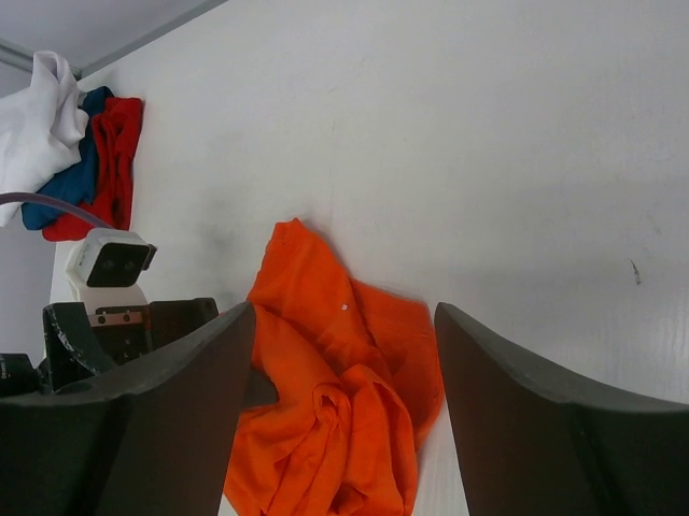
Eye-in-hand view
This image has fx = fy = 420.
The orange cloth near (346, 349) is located 15.5 cm from the end effector's fingertips.
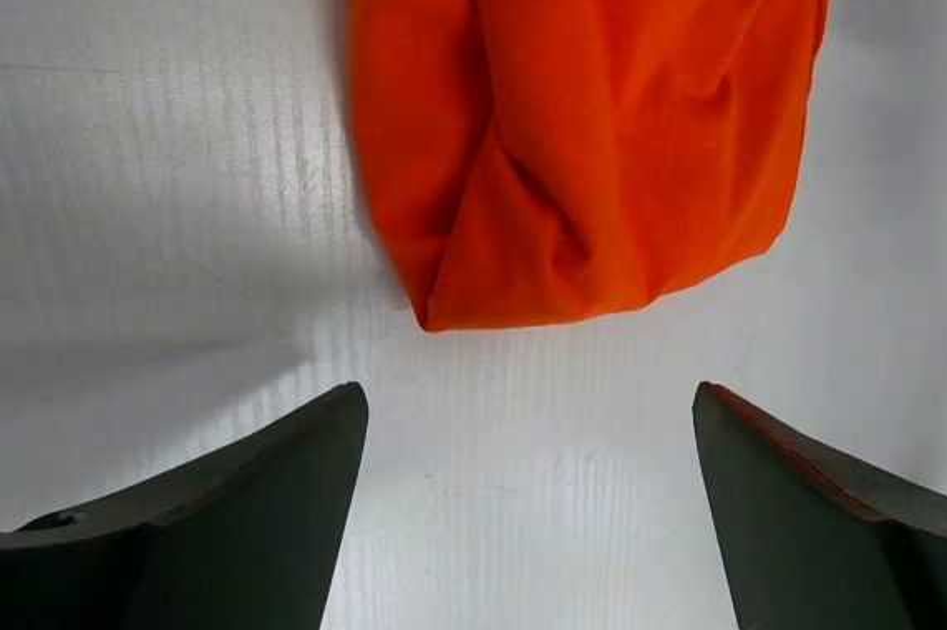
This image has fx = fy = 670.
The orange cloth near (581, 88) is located 7.1 cm from the end effector's fingertips.
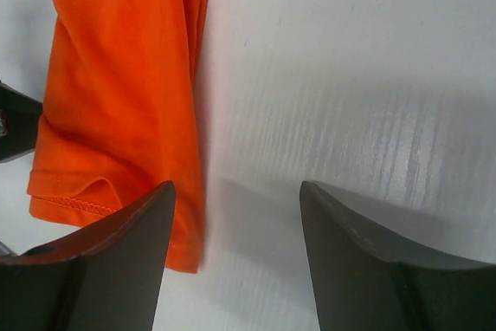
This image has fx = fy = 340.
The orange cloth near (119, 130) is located 11.1 cm from the end effector's fingertips.
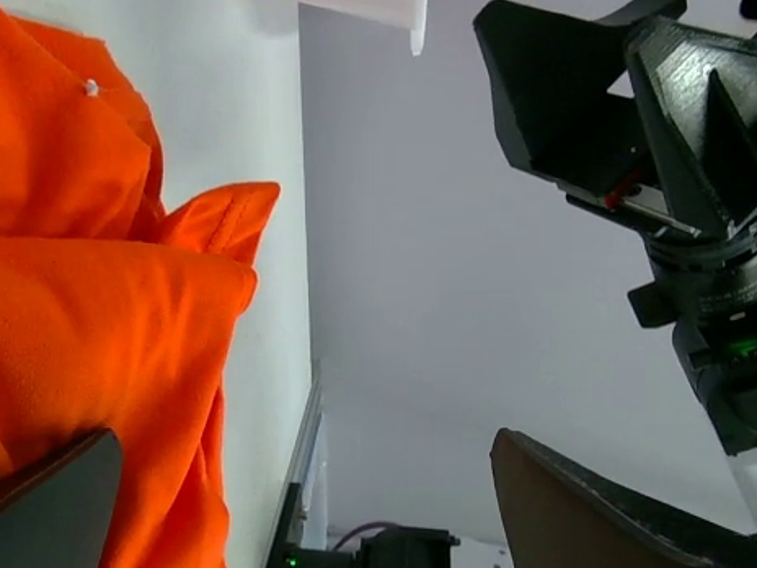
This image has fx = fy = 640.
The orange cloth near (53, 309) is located 6.2 cm from the end effector's fingertips.
